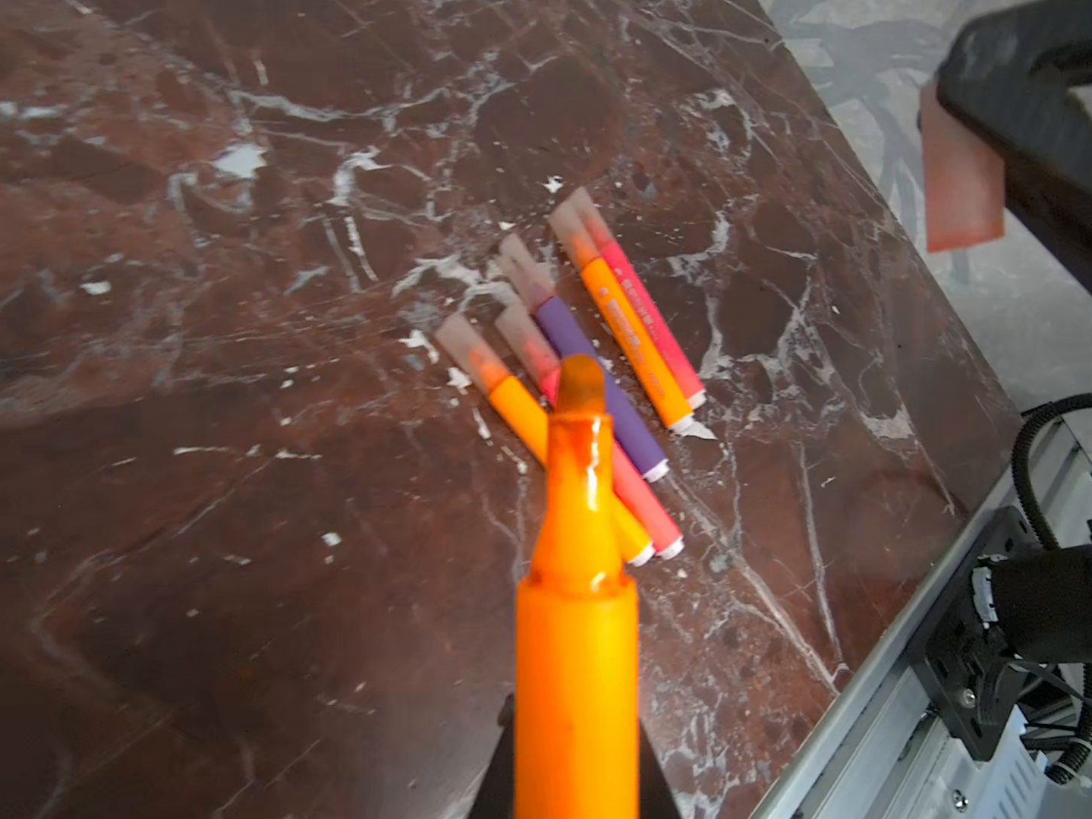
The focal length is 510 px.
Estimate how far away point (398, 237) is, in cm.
24.2
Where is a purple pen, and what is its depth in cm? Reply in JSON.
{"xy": [527, 273], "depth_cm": 25.5}
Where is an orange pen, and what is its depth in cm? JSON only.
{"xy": [577, 643], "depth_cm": 5.7}
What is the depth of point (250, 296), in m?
0.201
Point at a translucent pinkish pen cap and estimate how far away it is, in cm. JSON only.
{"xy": [582, 203], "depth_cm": 29.1}
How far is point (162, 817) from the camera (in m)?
0.142
